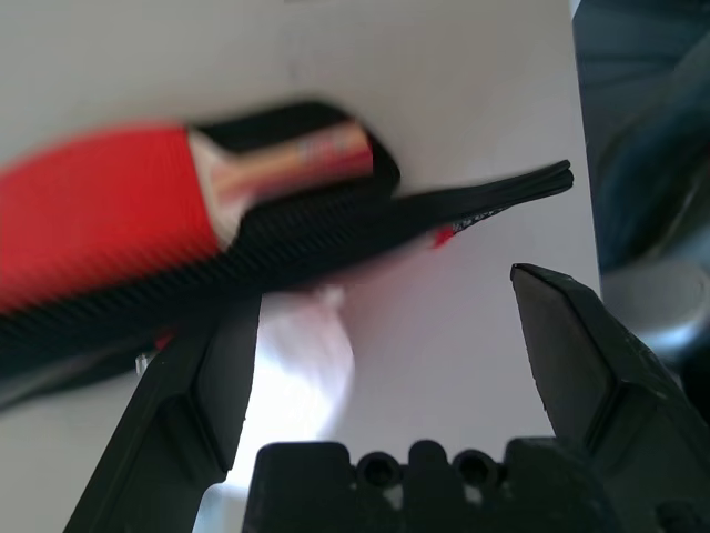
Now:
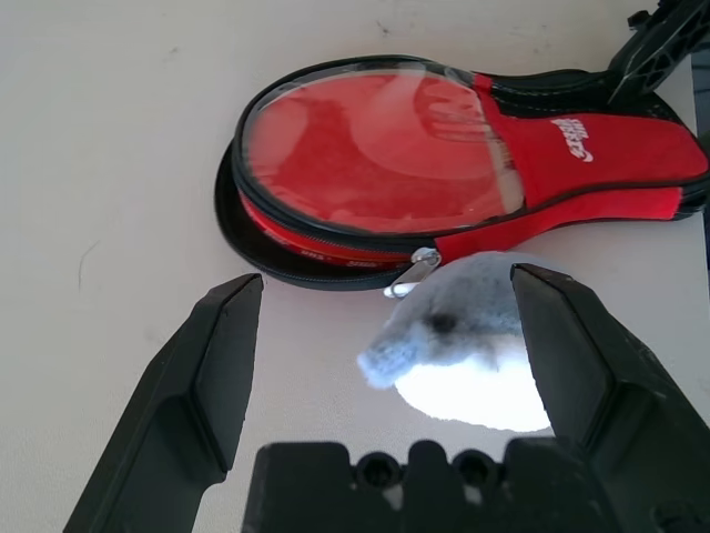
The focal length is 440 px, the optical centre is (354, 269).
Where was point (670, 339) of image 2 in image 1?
hidden
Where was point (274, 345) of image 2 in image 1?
hidden
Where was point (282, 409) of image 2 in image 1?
hidden
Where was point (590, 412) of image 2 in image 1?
on the gripper
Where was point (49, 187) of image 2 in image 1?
out of view
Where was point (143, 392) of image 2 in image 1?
on the gripper
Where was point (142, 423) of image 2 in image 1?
on the gripper
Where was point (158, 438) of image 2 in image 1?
on the gripper
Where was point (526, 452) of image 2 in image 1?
on the gripper
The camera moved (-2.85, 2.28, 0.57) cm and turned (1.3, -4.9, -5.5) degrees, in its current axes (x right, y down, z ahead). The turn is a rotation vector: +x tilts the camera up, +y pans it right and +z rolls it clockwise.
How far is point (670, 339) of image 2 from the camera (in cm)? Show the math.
In image 1: hidden, so can't triangulate
Depth by eye ~ 22.5 cm
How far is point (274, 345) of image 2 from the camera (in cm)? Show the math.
In image 1: hidden, so can't triangulate
Depth by eye ~ 21.9 cm
